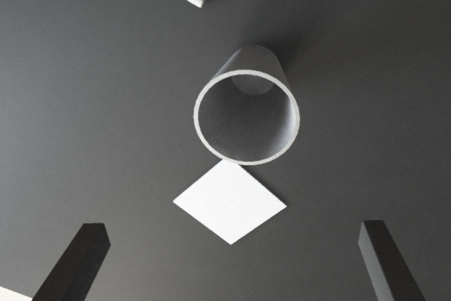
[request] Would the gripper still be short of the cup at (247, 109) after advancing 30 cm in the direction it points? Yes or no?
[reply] no
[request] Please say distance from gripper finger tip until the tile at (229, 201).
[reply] 28.0 cm
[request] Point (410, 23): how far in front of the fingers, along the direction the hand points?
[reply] 21.5 cm
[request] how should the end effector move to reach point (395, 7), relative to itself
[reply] right: 13.7 cm, then up: 5.8 cm, then forward: 21.6 cm
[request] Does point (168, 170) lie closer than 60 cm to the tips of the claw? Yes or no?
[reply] yes
